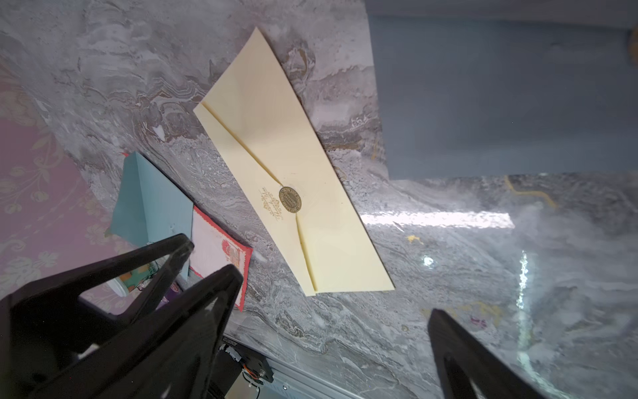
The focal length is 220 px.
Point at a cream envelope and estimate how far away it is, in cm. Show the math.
Pixel: (251, 115)
Edge pixels: (226, 69), (346, 291)
Size in pixels = sqrt((346 - 226)^2 + (291 - 69)^2) = 252 px
Real size: about 22.1 cm
Depth = focal length * real size / size in pixels = 220 * 22.1 / 252 = 19.3 cm
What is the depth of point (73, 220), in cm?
51.1
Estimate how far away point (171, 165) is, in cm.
28.8
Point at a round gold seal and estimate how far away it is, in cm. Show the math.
Pixel: (291, 200)
Edge pixels: (280, 189), (300, 209)
Size in pixels = sqrt((300 - 280)^2 + (209 - 189)^2) = 28 px
Real size: about 2.5 cm
Depth = focal length * real size / size in pixels = 220 * 2.5 / 28 = 19.6 cm
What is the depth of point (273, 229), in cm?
24.4
